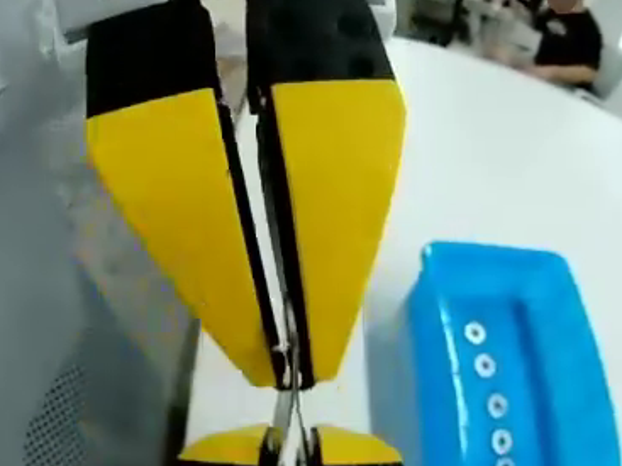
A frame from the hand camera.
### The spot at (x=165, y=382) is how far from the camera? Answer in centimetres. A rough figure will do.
20 cm

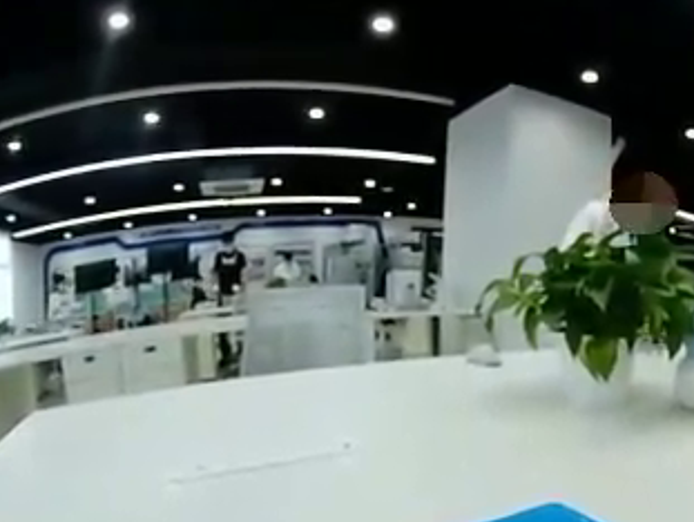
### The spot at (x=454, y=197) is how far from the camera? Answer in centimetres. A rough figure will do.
380 cm

